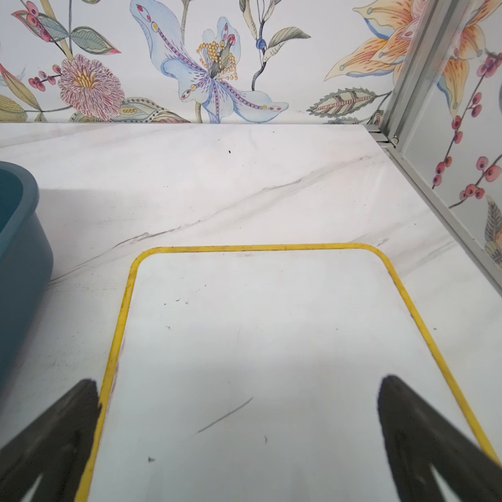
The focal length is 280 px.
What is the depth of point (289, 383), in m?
0.177
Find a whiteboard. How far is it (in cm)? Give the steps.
Position in the image: (264, 340)
Edge pixels: (115, 375), (442, 375)
Size in the image = 442 - 115 = 327 px
Actual size ≈ 21.3 cm
Distance = focal length * actual size / size in the image = 280 * 21.3 / 327 = 18.2 cm
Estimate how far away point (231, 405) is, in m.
0.167
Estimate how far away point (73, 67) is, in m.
0.390
